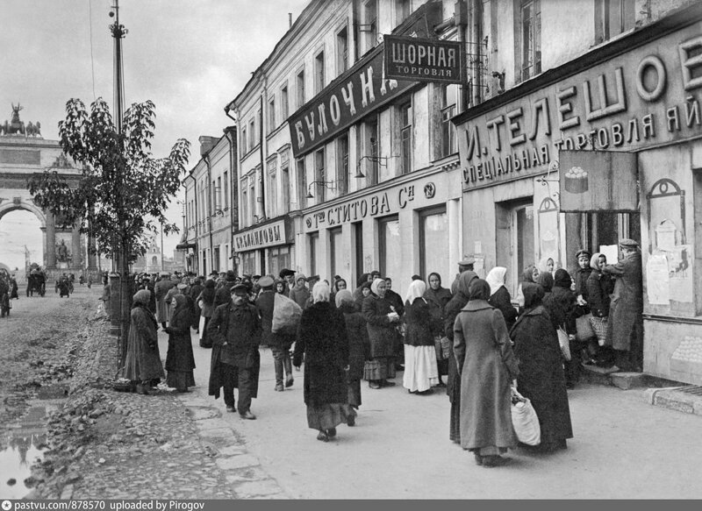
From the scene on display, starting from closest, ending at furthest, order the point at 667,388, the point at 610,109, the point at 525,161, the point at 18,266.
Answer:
1. the point at 667,388
2. the point at 610,109
3. the point at 525,161
4. the point at 18,266

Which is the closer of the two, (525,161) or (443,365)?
(443,365)

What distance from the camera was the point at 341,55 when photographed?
19328 mm

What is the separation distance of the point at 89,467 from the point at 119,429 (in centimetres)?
152

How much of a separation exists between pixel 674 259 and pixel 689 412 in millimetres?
1963

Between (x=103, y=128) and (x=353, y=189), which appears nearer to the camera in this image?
(x=103, y=128)

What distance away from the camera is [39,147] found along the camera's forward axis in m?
62.5

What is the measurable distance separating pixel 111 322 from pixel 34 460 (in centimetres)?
1084

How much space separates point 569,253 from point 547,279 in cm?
225

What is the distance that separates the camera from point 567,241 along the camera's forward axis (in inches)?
386

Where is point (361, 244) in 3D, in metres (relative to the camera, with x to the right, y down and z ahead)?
(0.32, -0.30, 18.53)

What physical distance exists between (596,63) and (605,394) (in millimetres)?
4451

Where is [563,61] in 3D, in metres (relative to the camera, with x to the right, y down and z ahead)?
(3.24, -2.95, 9.77)

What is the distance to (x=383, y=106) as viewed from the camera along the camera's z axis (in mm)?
16047

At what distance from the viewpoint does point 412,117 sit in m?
14.8

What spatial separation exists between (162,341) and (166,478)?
37.9 feet

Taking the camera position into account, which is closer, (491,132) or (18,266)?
(491,132)

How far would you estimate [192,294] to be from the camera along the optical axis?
16.4m

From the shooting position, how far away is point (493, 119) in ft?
37.1

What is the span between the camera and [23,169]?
215 feet

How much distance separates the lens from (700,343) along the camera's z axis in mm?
7344

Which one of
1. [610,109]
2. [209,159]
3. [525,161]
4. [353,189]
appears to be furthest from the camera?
[209,159]

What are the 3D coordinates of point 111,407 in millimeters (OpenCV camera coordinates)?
(-3021, 1918, 8102)
